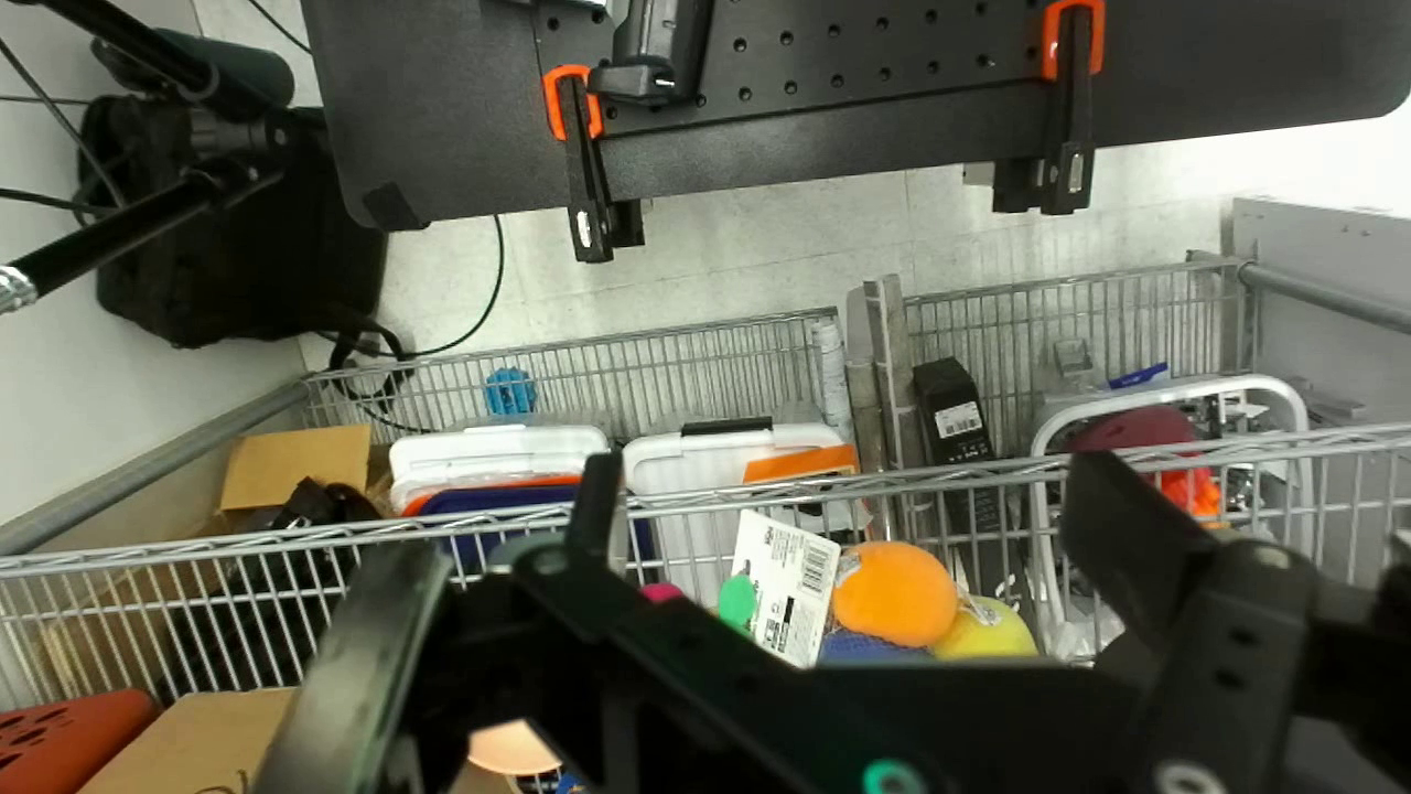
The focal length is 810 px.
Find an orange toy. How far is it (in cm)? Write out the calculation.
Position in the image: (894, 597)
Opposite edges: (839, 578), (956, 608)
Span in pixels = sqrt((956 - 839)^2 + (608 - 578)^2) = 121 px
True span ≈ 7.7 cm
Distance from the camera = focal length * true span / span in pixels = 810 * 7.7 / 121 = 51.5 cm
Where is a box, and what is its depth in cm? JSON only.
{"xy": [198, 751], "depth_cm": 60.8}
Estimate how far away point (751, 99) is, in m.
0.45
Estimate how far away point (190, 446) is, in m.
1.02
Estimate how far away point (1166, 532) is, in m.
0.13
